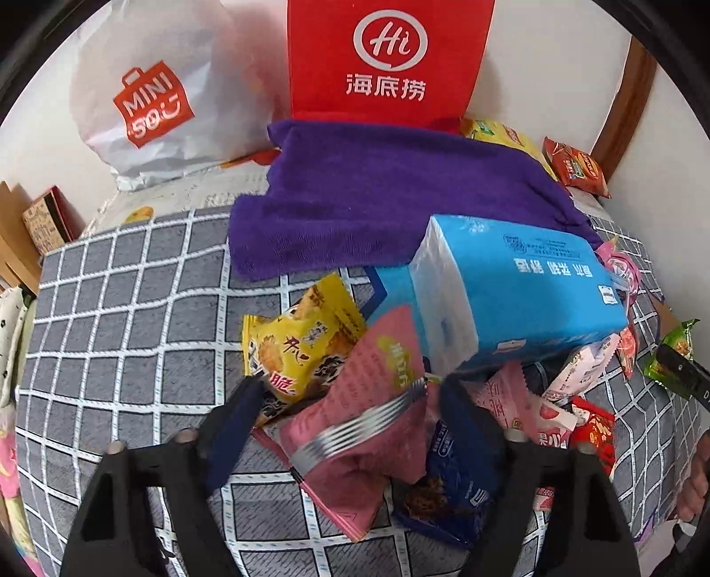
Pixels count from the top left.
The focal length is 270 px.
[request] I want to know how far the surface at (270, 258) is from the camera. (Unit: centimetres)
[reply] 17.0 cm
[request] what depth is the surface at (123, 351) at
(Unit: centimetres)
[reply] 14.2 cm
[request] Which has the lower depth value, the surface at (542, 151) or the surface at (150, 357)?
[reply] the surface at (150, 357)
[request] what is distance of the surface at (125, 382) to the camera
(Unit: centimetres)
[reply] 13.1 cm
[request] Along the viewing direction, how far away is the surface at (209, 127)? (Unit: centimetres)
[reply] 22.4 cm
